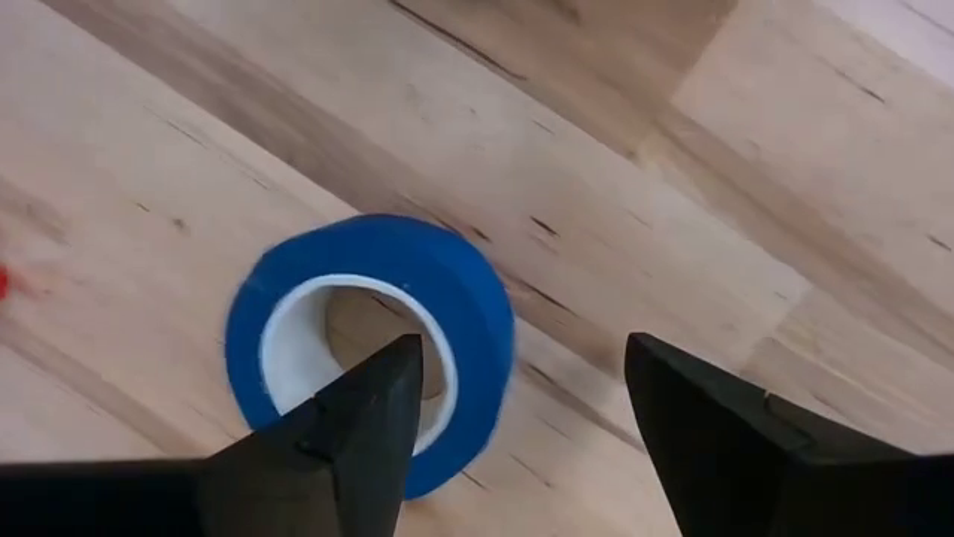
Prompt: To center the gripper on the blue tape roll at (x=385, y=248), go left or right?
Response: I'm going with left.

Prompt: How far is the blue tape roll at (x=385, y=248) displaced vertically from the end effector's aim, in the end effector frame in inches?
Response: About 1.0 inches up.

